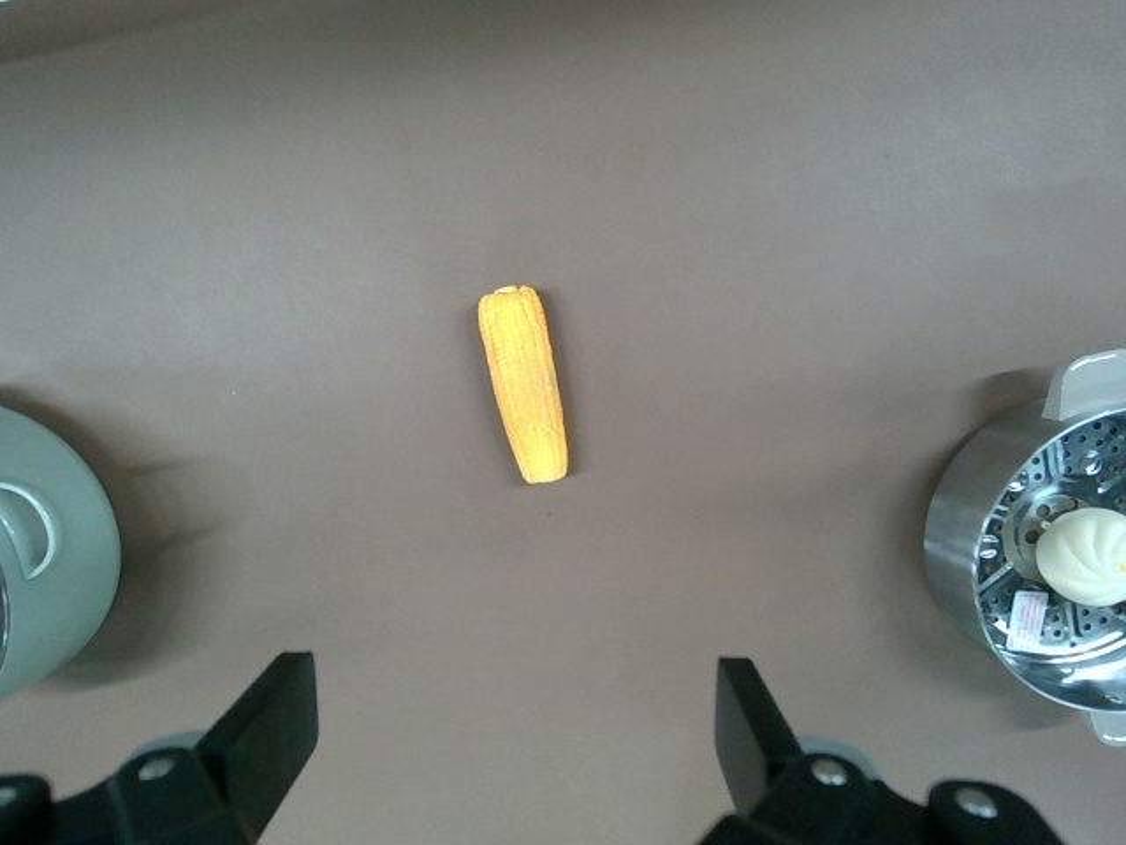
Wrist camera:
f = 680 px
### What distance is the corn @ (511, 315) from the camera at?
around 51.3 centimetres

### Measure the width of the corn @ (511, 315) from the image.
around 4.6 centimetres

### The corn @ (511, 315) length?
around 15.5 centimetres

